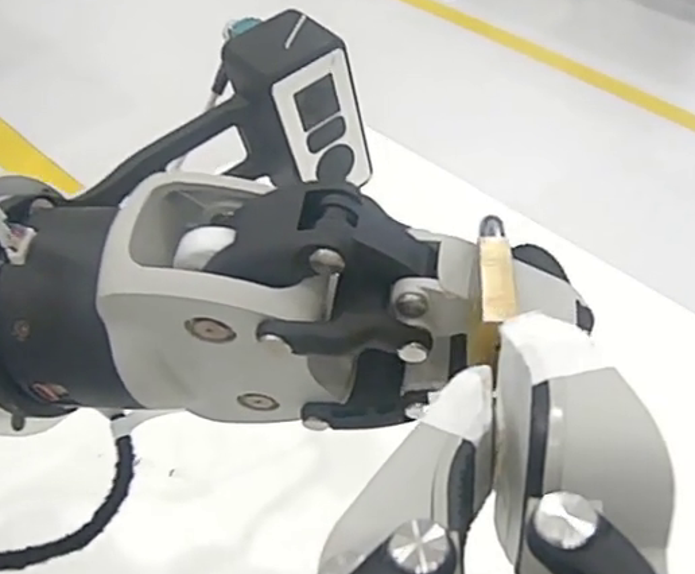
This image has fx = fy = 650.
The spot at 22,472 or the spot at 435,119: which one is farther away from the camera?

spot at 435,119

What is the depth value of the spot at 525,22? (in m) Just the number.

2.39

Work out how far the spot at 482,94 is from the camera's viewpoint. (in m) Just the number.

2.03

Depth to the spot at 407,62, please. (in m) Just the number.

2.19

